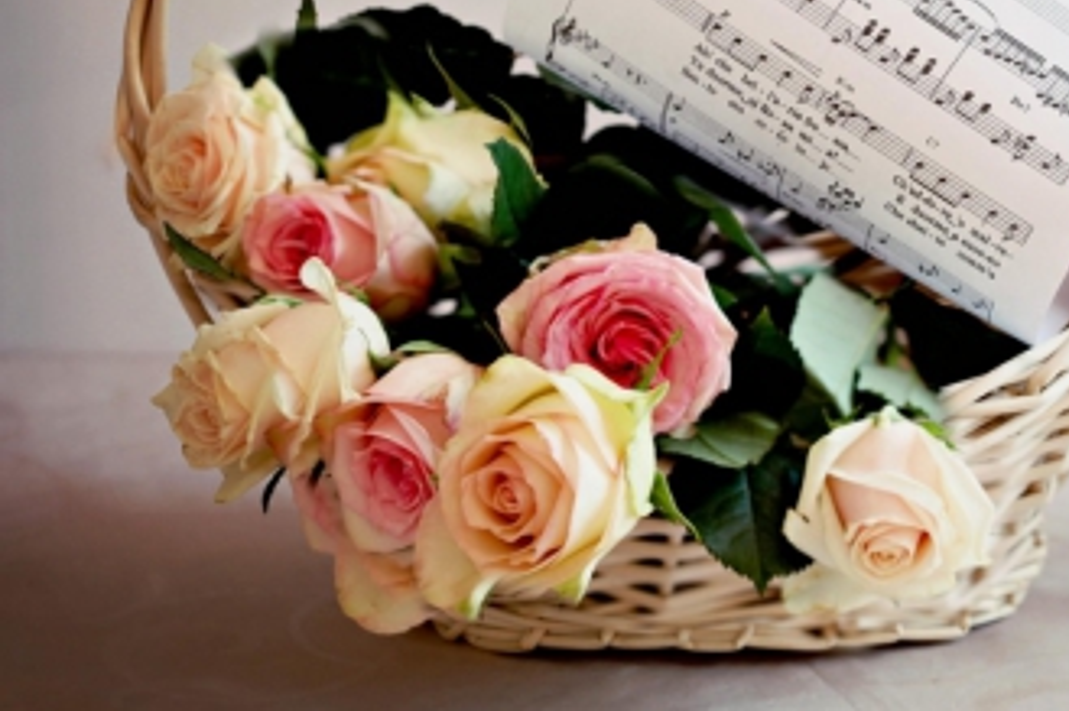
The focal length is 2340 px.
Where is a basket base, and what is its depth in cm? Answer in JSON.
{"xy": [732, 608], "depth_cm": 75.7}
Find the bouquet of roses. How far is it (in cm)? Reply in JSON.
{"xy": [537, 336], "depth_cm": 68.9}
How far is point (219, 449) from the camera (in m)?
0.679
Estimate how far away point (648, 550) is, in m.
0.731
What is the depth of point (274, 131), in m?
0.772
